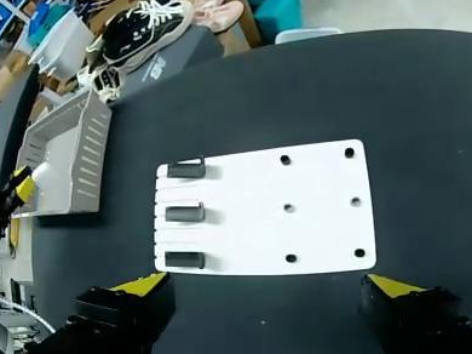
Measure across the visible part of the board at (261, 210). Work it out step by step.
Actual size ≈ 15.9 cm
Opposite edges: (257, 150), (267, 274)
Size in pixels = sqrt((267 - 257)^2 + (274 - 150)^2) = 124 px
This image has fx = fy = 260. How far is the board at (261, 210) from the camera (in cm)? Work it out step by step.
Depth = focal length * actual size / size in pixels = 260 * 15.9 / 124 = 33.3 cm
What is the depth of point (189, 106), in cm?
39.7
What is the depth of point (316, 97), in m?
0.344
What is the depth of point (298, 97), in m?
0.351
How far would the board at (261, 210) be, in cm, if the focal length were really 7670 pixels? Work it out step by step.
Depth = focal length * actual size / size in pixels = 7670 * 15.9 / 124 = 983.5 cm
